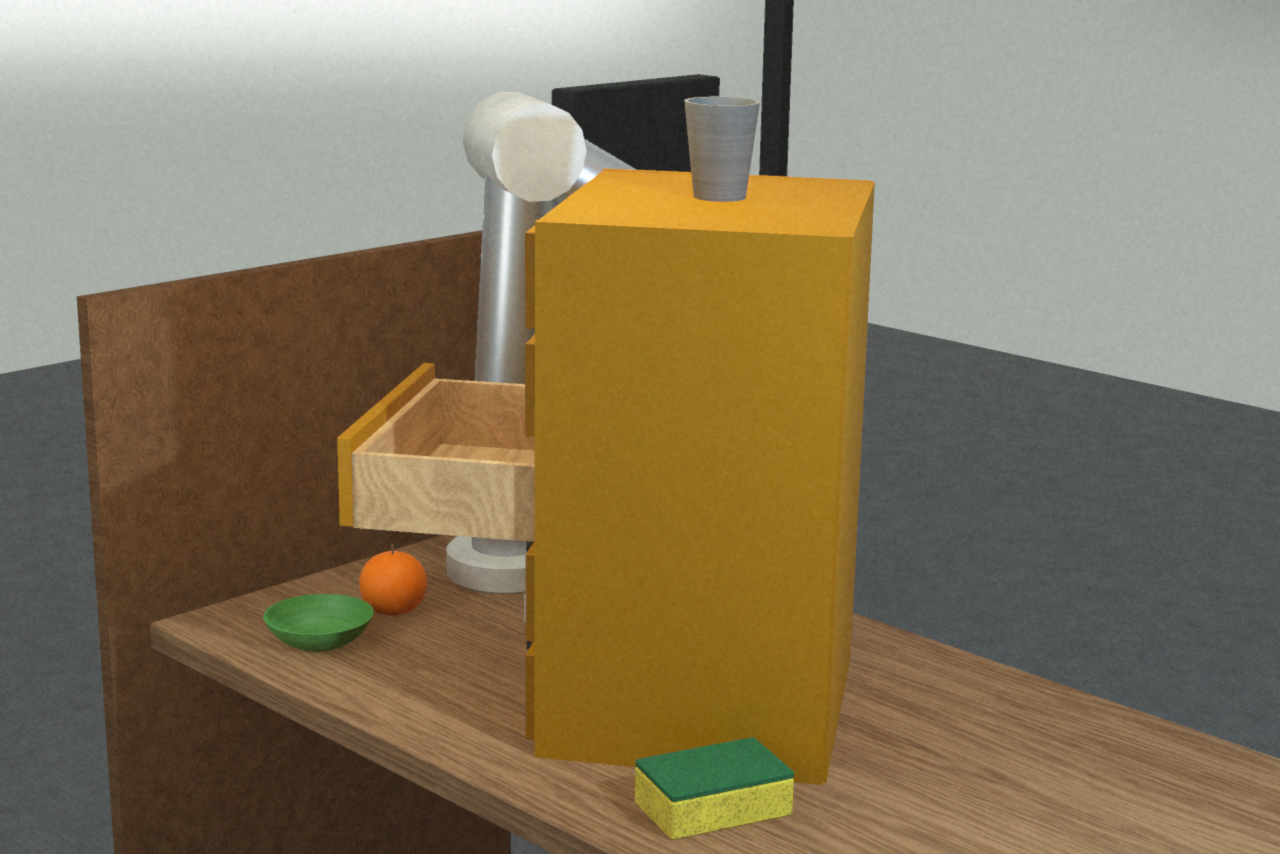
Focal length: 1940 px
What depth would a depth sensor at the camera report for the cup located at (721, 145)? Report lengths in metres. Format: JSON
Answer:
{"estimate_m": 1.68}
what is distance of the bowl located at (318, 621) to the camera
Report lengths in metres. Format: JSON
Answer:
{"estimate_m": 2.01}
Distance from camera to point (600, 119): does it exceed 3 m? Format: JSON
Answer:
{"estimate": true}
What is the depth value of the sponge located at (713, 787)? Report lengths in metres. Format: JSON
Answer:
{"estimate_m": 1.59}
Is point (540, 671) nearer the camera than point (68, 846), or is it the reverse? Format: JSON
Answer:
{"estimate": "point (540, 671)"}
